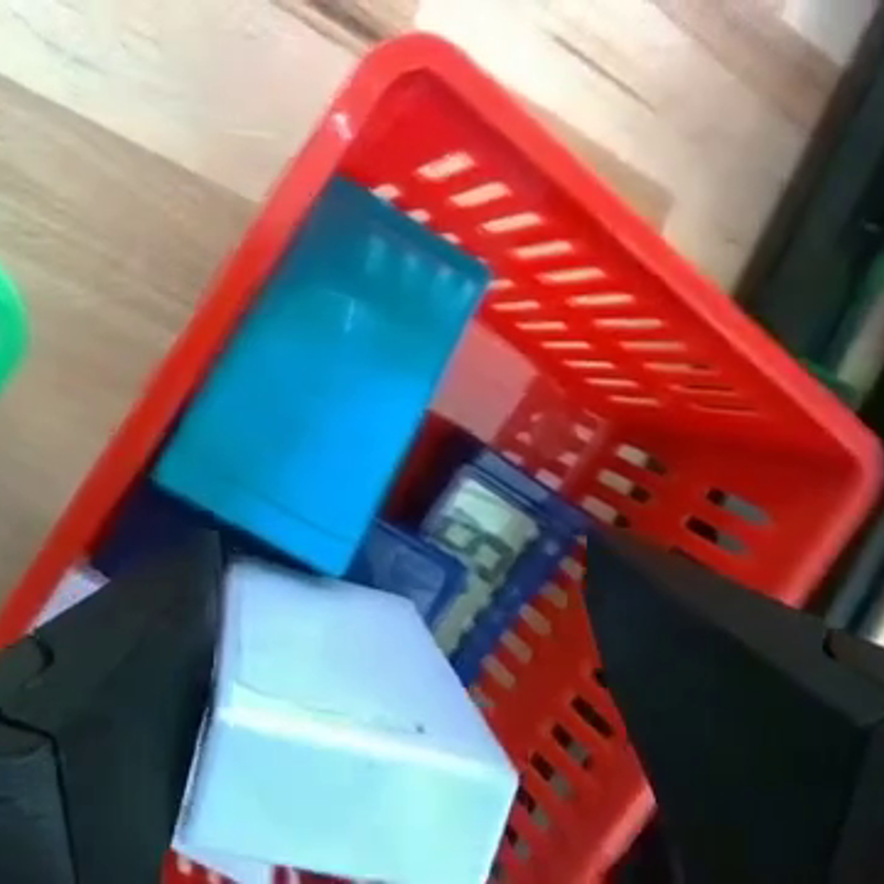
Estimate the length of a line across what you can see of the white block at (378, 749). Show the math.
True span ≈ 3.3 cm
Edges: (207, 715), (517, 778)
Span in the image = √((517 − 207)² + (778 − 715)²) = 316 px
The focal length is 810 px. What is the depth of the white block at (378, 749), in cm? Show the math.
Distance = focal length × true span ÷ span in the image = 810 × 3.3 ÷ 316 = 8.5 cm
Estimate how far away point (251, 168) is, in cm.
15.4
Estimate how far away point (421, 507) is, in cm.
17.6
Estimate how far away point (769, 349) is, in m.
0.13
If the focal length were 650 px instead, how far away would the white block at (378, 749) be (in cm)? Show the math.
Distance = focal length × true span ÷ span in the image = 650 × 3.3 ÷ 316 = 6.8 cm
